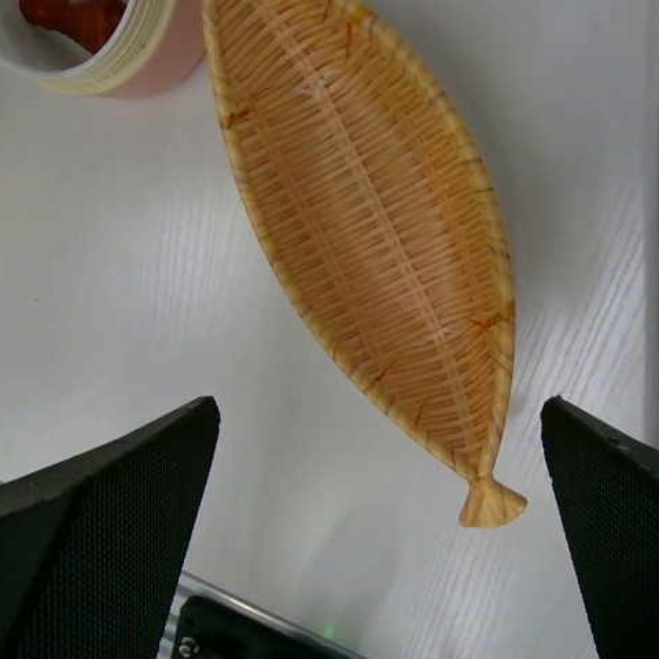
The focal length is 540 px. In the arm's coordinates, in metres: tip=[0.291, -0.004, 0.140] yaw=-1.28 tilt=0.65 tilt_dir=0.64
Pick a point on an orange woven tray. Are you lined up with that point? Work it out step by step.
Orange woven tray: pixel (363, 206)
Spot straight below the gripper: (441, 314)
Gap right in the picture ≈ -0.039 m
Gap up in the picture ≈ 0.049 m
Picture right, in the arm's axes = (cos(yaw), sin(yaw)) = (cos(-1.28), sin(-1.28)) = (0.287, -0.958)
Picture up, in the arm's axes = (-sin(yaw), cos(yaw)) = (0.958, 0.287)
Move = gap right * picture right + gap up * picture up = -0.039 * (0.287, -0.958) + 0.049 * (0.958, 0.287) = (0.036, 0.051) m
Target = tip + move = (0.291, -0.004) + (0.036, 0.051) = (0.327, 0.047) m
Distance to move = sqrt(0.036^2 + 0.051^2) = 0.062 m
Lined up (within 0.02 m)? 0.062 >= 0.02, so no
